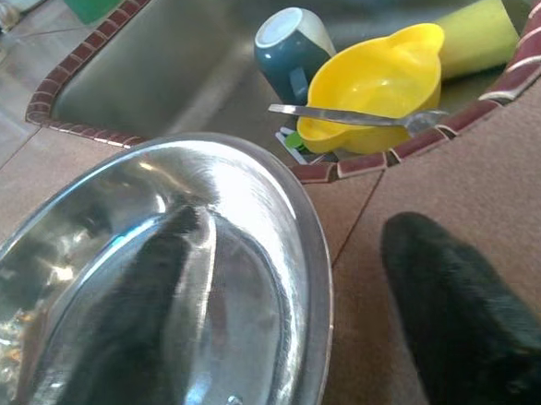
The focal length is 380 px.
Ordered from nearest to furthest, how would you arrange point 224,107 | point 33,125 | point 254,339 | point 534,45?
point 254,339
point 534,45
point 33,125
point 224,107

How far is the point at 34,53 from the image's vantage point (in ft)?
1.572

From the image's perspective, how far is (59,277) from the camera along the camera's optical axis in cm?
16.4

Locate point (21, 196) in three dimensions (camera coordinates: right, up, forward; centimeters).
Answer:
(-17.3, 0.4, 25.5)

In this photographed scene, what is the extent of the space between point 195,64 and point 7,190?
284 millimetres

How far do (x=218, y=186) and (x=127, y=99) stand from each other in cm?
33.8

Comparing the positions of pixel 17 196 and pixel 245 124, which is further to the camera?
pixel 245 124

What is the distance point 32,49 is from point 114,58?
0.179m

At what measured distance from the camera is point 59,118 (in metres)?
0.348

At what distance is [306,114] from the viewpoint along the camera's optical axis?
302mm

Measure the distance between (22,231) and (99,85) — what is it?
29.4cm

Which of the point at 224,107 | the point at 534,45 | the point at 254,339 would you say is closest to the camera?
the point at 254,339

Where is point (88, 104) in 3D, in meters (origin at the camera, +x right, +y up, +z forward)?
(-0.193, 0.104, 0.391)

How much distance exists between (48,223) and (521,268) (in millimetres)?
173

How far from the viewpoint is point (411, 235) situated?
91 millimetres

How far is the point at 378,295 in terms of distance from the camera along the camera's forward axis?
0.355 feet

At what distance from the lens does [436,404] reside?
7.4cm

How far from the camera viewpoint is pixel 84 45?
1.317 ft

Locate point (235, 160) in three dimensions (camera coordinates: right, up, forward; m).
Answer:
(-0.012, 0.014, 0.125)

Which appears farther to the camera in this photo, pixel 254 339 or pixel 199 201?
pixel 199 201

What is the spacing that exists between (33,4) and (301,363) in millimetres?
830

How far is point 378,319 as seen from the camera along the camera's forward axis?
0.343ft

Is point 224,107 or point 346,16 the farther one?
point 224,107
